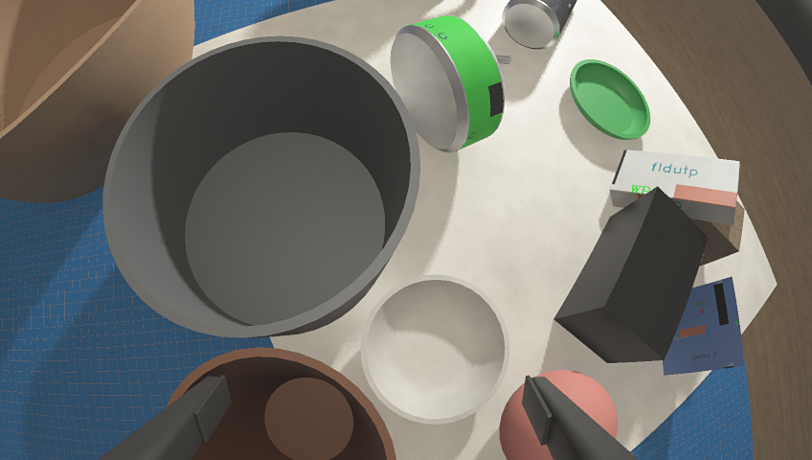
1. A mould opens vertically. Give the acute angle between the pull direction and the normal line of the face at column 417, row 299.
approx. 43 degrees
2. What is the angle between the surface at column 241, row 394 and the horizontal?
approx. 83 degrees
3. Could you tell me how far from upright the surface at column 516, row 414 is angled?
approx. 14 degrees
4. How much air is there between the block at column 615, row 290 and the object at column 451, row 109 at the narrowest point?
approx. 105 mm
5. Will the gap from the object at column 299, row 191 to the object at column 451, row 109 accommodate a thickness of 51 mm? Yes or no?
no
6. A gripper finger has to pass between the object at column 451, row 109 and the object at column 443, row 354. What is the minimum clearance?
approx. 76 mm
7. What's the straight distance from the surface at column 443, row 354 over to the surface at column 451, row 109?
approx. 140 mm
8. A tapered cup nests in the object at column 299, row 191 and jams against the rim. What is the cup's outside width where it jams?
approx. 142 mm
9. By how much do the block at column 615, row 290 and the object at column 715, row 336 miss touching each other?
approx. 13 mm
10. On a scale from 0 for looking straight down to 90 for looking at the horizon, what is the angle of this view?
approx. 20 degrees
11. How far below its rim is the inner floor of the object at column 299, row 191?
approx. 83 mm
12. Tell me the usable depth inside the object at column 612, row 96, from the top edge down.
approx. 12 mm
